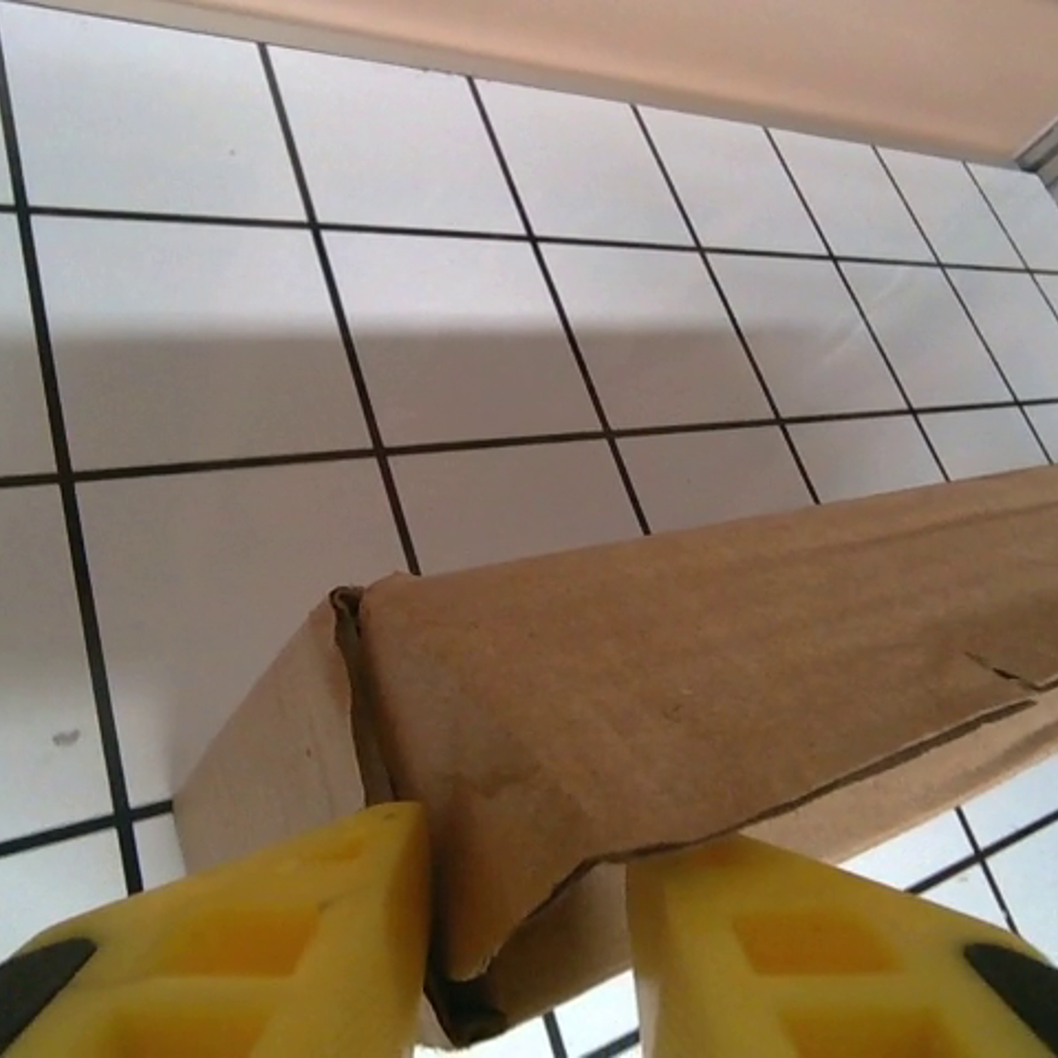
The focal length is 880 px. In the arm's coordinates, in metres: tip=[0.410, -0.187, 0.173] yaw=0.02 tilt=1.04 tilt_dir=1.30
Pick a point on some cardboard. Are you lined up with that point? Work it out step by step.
Cardboard: pixel (812, 677)
Where the gripper would land if lowered straight down: (524, 851)
Offset right in the picture ~ 0.031 m
Offset up in the picture ~ 0.019 m
Picture right, in the arm's axes = (cos(yaw), sin(yaw)) = (cos(0.02), sin(0.02)) = (1.000, 0.020)
Picture up, in the arm's axes = (-sin(yaw), cos(yaw)) = (-0.020, 1.000)
Move = offset right * picture right + offset up * picture up = 0.031 * (1.000, 0.020) + 0.019 * (-0.020, 1.000) = (0.031, 0.020) m
New position = tip + move = (0.410, -0.187) + (0.031, 0.020) = (0.441, -0.167) m
Distance to move = sqrt(0.031**2 + 0.020**2) = 0.037 m
Lined up (within 0.02 m)? 0.037 >= 0.02, so no
